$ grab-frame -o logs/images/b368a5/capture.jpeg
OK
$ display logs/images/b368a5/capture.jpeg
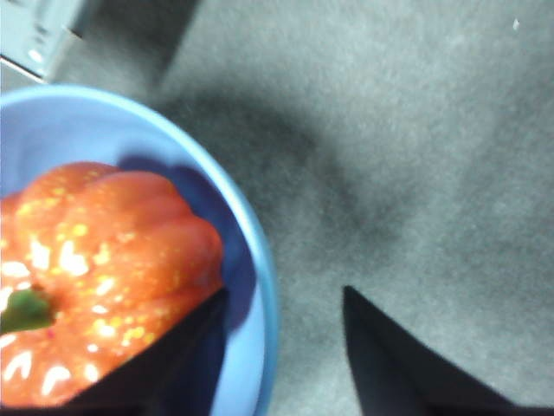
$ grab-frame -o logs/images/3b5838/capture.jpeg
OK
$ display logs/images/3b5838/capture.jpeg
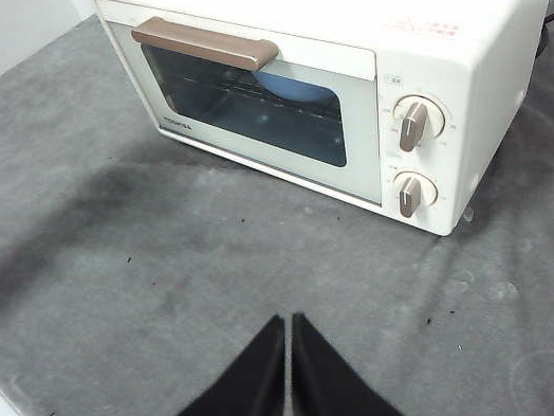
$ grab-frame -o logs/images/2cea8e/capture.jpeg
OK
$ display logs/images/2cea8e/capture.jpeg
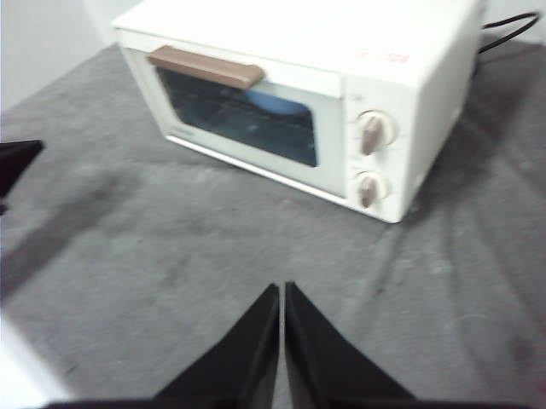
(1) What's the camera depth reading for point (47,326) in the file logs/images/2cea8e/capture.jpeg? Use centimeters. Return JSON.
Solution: {"result_cm": 43.4}
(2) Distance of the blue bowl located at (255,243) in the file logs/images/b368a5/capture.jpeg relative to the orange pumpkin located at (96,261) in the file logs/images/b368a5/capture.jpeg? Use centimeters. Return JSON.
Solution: {"result_cm": 4.1}
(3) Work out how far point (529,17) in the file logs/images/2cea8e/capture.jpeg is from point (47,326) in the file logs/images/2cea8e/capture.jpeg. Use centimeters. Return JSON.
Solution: {"result_cm": 79.3}
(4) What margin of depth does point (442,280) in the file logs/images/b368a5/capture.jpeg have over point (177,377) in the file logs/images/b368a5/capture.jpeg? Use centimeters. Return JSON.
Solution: {"result_cm": 6.1}
